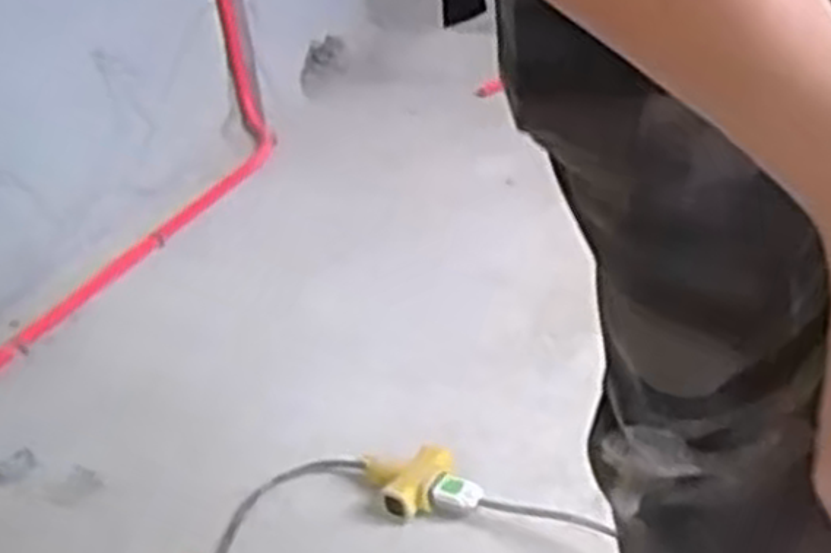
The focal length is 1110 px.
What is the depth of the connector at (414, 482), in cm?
116.4
